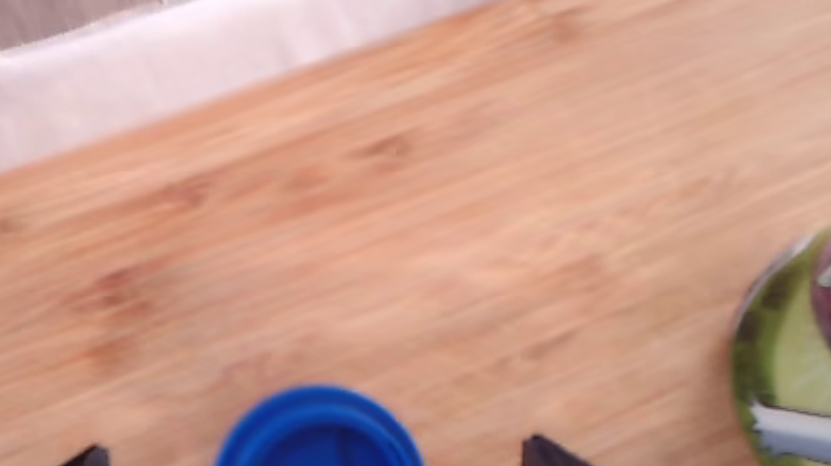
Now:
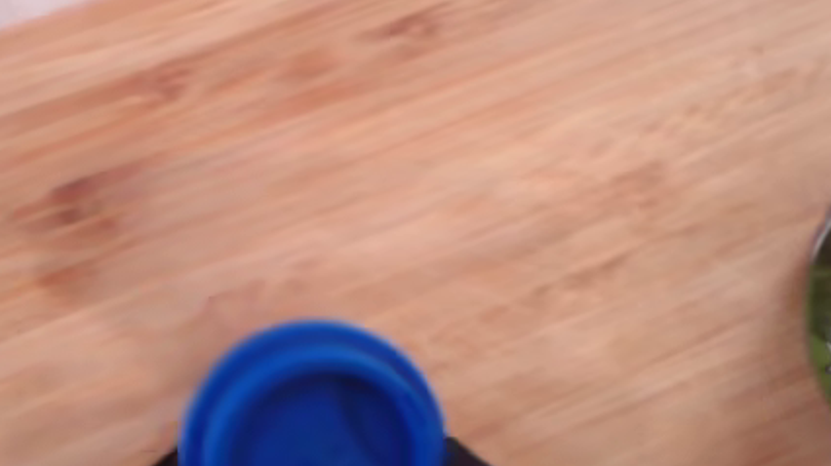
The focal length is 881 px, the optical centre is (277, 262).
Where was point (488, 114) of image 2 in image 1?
[454, 215]
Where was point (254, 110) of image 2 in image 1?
[263, 213]
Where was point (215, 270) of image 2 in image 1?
[231, 344]
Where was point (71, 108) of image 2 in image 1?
[115, 213]
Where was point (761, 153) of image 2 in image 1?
[683, 246]
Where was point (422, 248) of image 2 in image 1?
[402, 326]
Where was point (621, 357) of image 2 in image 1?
[573, 418]
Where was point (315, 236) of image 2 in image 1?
[313, 316]
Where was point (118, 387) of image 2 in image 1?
[150, 442]
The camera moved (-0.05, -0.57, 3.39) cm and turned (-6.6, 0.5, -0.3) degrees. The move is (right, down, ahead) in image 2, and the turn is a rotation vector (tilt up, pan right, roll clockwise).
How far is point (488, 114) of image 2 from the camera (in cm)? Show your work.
In image 1: (454, 215)
Lens distortion: small
Without the rotation = (454, 215) rotated by (6.6, -0.5, 0.3) degrees = (449, 113)
Shift in x = 449 - 488 = -39 px
Pixels from centre = 449 - 277 = 172 px
Depth = (focal length · move right - pixels from centre · move ahead) / shift = (881 · (-0.05) - 172 · 3.39) / (-39) = (-44.05 - 583.08) / (-39) = -627.13 / (-39) = 16.1 cm
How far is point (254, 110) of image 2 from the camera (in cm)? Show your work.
In image 1: (263, 213)
Lens distortion: small
Without the rotation = (263, 213) rotated by (6.6, -0.5, 0.3) degrees = (256, 110)
Shift in x = 256 - 254 = 2 px, too small to triangulate
Depth ≈ 15.7 cm
